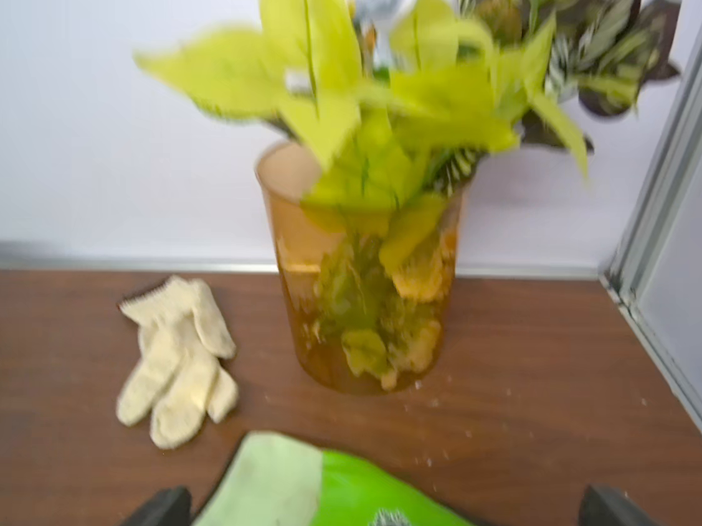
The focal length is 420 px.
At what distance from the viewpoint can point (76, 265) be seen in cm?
54.9

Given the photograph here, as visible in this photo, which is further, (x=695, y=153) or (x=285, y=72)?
(x=695, y=153)

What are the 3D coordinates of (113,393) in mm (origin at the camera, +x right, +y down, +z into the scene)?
(-202, 104, 360)

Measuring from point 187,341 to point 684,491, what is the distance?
397 mm

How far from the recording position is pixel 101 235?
52.7 cm

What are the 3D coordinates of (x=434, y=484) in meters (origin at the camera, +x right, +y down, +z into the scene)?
(0.059, 0.145, 0.288)

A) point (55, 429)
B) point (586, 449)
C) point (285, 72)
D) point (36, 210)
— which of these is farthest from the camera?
point (36, 210)

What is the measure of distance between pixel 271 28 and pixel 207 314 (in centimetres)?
27.5

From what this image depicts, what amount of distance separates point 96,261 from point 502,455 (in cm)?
51.6

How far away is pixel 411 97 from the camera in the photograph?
0.203 meters

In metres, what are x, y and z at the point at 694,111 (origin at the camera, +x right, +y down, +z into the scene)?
(0.334, -0.137, 0.400)

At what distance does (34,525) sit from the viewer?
27.5 centimetres

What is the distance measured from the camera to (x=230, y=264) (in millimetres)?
526

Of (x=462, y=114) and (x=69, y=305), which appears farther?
(x=69, y=305)

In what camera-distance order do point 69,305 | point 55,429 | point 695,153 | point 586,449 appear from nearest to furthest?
point 586,449 < point 55,429 < point 695,153 < point 69,305

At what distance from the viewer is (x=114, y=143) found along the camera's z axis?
473 mm

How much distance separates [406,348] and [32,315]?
1.304 feet

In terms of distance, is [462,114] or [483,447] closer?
[462,114]

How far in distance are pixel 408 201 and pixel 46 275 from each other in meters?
0.460

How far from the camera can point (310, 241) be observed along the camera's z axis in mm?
279

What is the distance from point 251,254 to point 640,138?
0.446m

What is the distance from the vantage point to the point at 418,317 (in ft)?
1.062

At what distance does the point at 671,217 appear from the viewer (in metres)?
0.440
